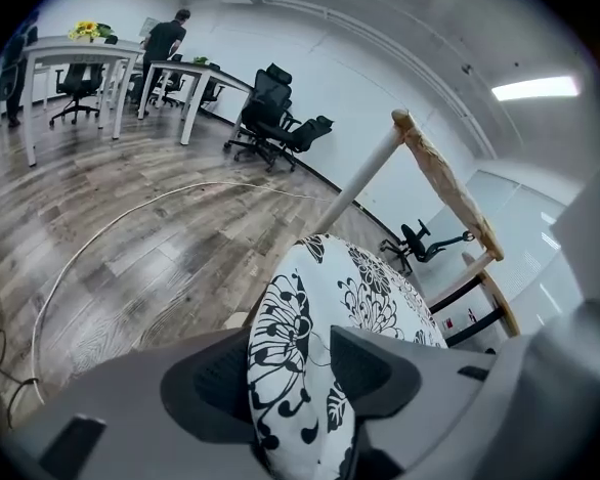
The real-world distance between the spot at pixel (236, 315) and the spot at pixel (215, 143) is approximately 5.9 feet.
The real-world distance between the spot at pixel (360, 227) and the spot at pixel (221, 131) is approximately 8.1 feet.
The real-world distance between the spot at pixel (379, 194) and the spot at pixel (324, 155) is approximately 4.3 feet.
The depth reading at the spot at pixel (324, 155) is 8.8 feet.
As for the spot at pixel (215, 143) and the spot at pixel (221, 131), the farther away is the spot at pixel (221, 131).
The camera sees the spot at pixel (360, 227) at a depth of 7.0 feet.
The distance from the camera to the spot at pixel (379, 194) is 9.4 feet.
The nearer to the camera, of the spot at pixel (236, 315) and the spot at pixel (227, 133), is the spot at pixel (236, 315).
